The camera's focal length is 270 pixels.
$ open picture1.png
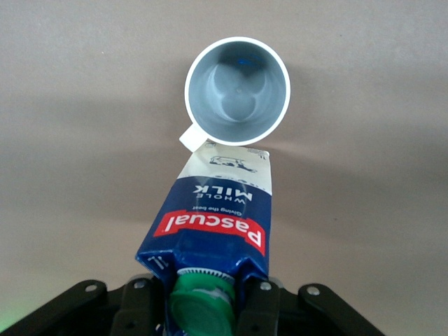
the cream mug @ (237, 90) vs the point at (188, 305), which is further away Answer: cream mug @ (237, 90)
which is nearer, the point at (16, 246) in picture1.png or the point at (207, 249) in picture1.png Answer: point at (207, 249) in picture1.png
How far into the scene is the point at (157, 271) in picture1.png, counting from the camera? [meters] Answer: 0.127
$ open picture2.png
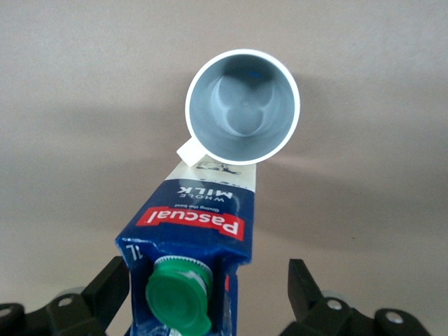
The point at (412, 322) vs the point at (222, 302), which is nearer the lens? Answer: point at (412, 322)
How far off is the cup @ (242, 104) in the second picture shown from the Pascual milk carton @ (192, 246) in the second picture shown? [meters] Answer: 0.188
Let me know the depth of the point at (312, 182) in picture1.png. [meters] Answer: 0.323
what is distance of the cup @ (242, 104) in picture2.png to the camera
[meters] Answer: 0.277
